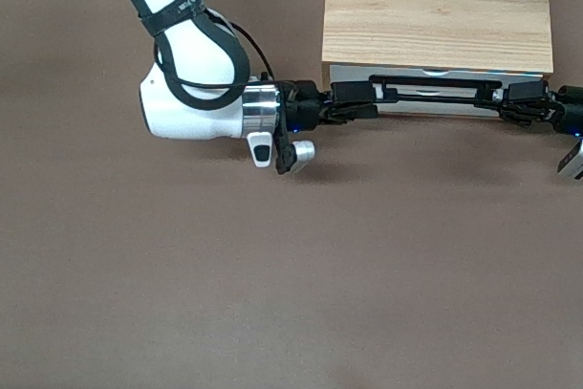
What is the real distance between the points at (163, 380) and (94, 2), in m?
0.71
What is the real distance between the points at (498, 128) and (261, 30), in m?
0.48
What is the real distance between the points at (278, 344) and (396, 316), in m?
0.20
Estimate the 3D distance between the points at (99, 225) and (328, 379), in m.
0.46
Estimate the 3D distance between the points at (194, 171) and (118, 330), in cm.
28.9
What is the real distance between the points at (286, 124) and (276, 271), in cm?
29.8
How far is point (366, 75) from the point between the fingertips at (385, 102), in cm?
5.5
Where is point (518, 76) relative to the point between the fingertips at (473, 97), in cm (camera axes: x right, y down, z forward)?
6.1, -3.0, -3.0
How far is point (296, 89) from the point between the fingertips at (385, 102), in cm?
14.9
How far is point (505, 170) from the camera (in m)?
1.10
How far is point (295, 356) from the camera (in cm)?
99.9
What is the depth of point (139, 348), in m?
1.00
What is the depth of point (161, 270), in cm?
104.3
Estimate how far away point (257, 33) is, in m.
1.19
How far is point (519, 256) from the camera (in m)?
1.05
